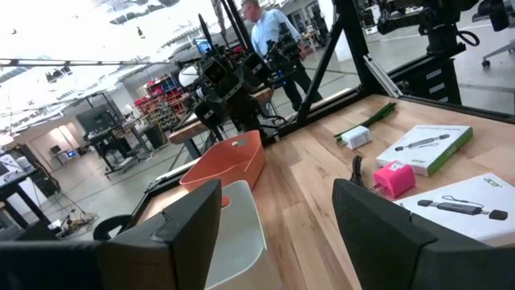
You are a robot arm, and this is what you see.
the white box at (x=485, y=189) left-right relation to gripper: Right
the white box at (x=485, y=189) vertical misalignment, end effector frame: Down by 0.084 m
